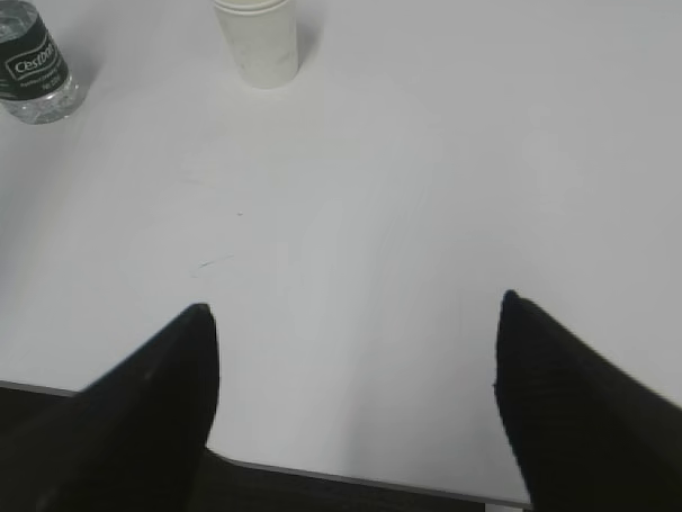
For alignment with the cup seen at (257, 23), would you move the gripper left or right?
left
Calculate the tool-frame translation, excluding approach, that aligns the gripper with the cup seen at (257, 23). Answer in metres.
left 0.069, then up 0.036
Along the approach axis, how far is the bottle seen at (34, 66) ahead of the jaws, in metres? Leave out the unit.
0.326
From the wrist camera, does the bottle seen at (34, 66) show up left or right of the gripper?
left
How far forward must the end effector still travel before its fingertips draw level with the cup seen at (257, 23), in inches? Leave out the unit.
13.7
